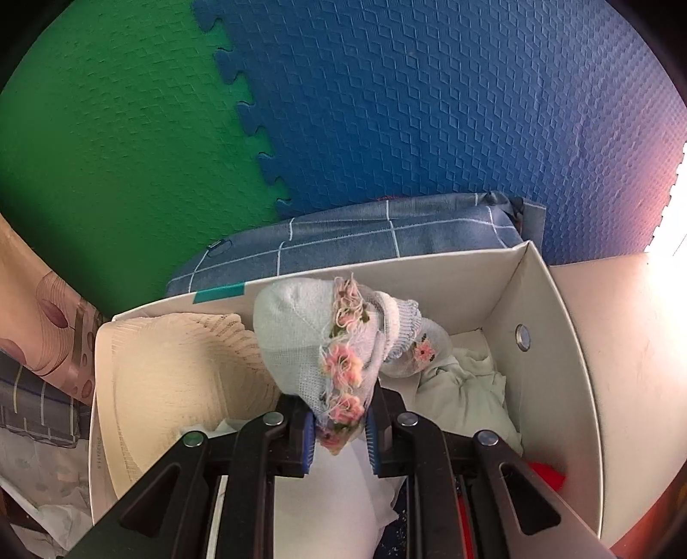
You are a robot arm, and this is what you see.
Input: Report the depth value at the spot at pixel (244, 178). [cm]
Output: Roughly 29.7 cm from the viewpoint.
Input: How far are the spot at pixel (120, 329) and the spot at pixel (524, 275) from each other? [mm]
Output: 259 mm
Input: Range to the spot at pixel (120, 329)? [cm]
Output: Maybe 13.2 cm.
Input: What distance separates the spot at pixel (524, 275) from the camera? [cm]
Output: 12.9 cm or so.
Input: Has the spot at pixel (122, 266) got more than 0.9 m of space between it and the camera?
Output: No
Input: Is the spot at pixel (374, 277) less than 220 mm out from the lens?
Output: Yes
